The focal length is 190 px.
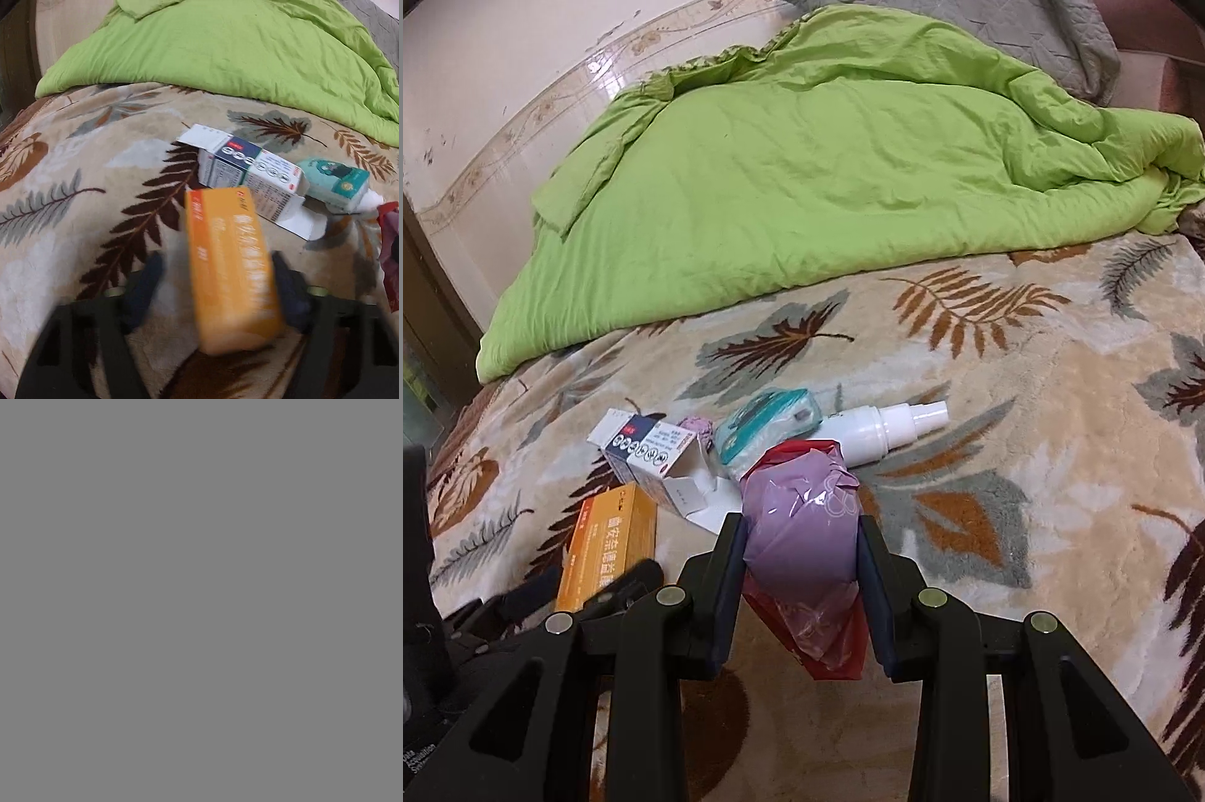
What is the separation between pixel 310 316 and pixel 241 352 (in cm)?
5.5

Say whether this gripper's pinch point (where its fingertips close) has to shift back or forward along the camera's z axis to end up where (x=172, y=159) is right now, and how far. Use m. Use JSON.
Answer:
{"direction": "forward", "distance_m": 0.053}

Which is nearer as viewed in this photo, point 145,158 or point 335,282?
point 335,282

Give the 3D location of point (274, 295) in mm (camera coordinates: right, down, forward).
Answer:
(38, 49, 82)

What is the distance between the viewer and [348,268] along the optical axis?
0.377 ft

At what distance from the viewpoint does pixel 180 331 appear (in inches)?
3.57

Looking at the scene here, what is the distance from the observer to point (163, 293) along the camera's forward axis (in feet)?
0.351

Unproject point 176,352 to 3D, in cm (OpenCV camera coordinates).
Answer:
(-1.6, 8.7, 8.1)

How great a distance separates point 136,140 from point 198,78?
219mm

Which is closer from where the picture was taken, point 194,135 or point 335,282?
point 335,282

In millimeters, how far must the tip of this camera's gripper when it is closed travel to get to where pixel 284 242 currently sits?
55

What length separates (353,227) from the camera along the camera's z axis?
14.2cm

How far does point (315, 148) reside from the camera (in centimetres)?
22.2

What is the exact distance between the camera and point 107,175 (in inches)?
5.96

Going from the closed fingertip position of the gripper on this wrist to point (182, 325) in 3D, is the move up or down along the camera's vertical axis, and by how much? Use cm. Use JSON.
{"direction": "down", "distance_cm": 3.6}

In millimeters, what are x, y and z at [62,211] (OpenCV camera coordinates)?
(-124, 9, 137)

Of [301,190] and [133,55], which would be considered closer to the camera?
[301,190]

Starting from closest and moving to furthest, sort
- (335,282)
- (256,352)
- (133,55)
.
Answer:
(256,352) → (335,282) → (133,55)

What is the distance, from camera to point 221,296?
0.273 feet

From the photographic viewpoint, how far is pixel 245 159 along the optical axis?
0.142m

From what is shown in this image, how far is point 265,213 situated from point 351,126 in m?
0.354

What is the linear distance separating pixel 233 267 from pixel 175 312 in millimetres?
47

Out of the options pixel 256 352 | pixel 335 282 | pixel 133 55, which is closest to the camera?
pixel 256 352

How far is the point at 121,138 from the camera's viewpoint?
0.575 feet

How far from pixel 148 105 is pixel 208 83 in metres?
0.125

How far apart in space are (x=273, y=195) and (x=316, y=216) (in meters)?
0.059

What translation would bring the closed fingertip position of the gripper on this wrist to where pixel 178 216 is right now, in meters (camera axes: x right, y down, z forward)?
(-0.028, -0.025, 0.016)
